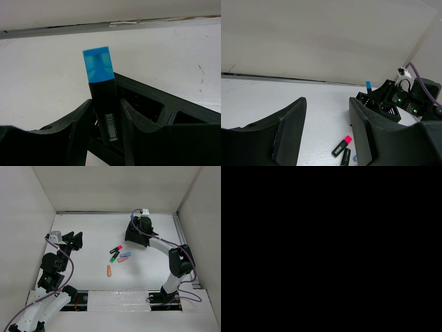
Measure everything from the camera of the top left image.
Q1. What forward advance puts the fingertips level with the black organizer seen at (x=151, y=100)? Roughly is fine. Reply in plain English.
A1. Along the tool axis, the black organizer seen at (x=151, y=100) sits beyond the tool tip by 0.01 m.

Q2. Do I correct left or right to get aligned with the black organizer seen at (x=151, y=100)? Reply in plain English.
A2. To center on the black organizer seen at (x=151, y=100), the arm must translate right.

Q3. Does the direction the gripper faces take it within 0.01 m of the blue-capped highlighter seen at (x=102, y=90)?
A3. no

